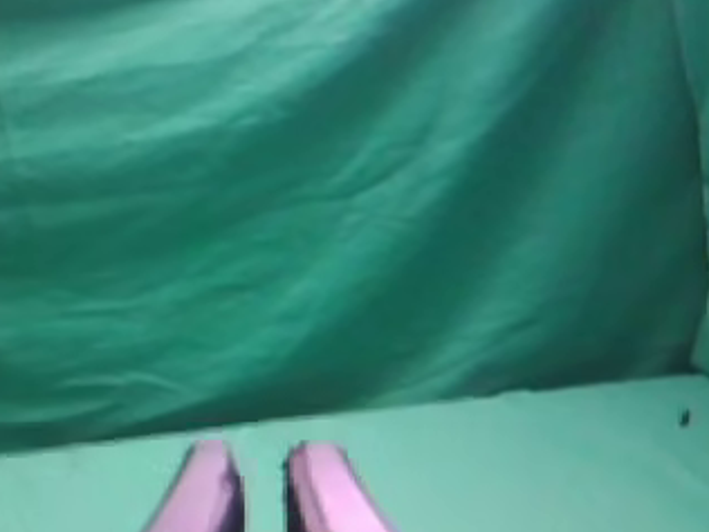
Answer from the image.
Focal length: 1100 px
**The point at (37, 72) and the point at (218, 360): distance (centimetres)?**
23.5cm

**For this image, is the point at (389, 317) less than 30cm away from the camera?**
nope

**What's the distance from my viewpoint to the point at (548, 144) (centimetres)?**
75.0cm

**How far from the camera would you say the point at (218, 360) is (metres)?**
0.775m

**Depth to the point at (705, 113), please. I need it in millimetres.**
714mm

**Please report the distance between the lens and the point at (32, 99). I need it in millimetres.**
715mm

